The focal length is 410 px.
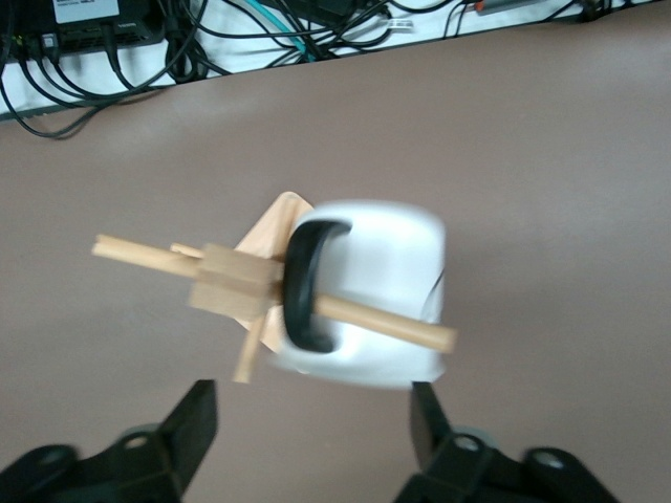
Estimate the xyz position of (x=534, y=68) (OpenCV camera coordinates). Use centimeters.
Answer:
(25.0, -24.0, 51.6)

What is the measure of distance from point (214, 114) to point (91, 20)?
180mm

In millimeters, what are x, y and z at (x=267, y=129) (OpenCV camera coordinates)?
(-88, -157, 504)

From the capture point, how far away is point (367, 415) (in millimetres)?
485

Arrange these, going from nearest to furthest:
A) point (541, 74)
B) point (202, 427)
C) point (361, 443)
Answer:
point (202, 427) → point (361, 443) → point (541, 74)

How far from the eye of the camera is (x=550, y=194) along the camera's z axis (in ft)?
1.66

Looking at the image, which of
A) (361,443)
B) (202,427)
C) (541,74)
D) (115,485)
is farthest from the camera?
(541,74)

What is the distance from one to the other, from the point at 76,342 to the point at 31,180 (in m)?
0.21

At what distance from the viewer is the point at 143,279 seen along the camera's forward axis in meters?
0.49

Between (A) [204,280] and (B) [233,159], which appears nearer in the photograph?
(A) [204,280]

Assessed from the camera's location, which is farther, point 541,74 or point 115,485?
point 541,74

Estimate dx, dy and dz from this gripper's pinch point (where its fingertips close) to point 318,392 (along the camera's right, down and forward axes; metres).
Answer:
(-0.014, 0.101, 0.322)

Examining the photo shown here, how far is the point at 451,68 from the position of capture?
0.51m

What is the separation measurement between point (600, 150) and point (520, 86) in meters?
0.13

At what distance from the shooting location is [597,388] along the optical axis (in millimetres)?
492

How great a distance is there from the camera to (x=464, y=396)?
0.49 m

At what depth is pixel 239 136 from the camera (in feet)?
1.65

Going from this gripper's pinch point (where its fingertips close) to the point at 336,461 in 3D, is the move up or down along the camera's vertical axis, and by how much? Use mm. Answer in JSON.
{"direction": "down", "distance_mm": 183}

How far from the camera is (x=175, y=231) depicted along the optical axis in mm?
495

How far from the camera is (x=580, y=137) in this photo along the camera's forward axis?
51.1 cm

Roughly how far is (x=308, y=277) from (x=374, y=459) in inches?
15.24

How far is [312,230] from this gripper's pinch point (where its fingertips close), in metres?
0.08

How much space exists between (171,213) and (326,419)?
31.3cm

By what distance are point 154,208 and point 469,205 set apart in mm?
387

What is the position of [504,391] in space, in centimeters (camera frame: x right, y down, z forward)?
(20.1, 16.4, 49.0)

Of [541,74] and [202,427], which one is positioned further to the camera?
[541,74]

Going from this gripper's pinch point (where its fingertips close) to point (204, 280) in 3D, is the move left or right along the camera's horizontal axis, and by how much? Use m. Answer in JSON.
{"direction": "left", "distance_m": 0.041}
